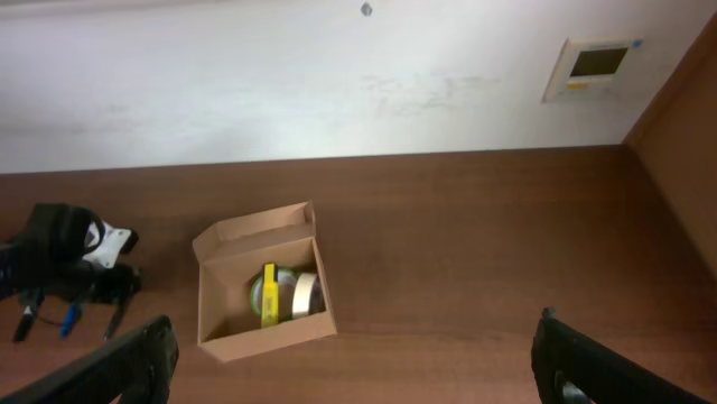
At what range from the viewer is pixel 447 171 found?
806 millimetres

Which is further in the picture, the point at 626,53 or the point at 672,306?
the point at 626,53

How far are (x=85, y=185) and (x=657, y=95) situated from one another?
4.125 feet

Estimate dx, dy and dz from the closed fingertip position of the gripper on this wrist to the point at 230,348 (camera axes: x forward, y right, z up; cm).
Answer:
(45.2, -18.9, -18.8)

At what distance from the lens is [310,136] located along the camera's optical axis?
810mm

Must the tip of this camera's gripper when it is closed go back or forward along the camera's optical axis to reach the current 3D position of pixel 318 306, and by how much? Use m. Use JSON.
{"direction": "forward", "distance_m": 0.483}

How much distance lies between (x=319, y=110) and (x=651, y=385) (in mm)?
735

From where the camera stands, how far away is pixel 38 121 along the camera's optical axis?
2.548 feet

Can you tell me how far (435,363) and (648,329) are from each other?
1.133 ft

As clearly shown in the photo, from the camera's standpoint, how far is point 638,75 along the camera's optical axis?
26.28 inches

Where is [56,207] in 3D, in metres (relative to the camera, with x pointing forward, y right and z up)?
(0.477, -0.396, -0.008)

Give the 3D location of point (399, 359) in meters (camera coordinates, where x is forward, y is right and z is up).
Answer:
(0.573, 0.070, -0.251)

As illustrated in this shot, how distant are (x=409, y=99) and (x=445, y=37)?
13.9 centimetres

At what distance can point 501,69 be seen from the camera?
67.1 centimetres

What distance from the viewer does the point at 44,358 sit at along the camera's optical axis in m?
0.617

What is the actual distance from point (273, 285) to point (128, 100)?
0.495 metres

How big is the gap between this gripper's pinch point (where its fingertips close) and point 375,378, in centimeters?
52.3

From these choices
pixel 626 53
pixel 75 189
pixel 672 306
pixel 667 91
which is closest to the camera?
pixel 672 306

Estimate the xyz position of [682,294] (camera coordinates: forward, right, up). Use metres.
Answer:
(0.603, 0.549, -0.157)

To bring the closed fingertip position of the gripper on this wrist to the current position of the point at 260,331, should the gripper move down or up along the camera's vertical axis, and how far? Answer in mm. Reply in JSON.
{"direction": "down", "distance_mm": 154}

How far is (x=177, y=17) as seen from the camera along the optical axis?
598 millimetres

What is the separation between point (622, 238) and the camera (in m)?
0.673

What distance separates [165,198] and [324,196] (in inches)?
14.37

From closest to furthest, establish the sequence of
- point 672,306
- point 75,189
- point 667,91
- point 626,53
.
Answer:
1. point 672,306
2. point 626,53
3. point 667,91
4. point 75,189

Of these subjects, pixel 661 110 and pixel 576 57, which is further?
pixel 661 110

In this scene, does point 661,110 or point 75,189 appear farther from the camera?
point 75,189

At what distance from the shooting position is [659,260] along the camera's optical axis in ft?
2.106
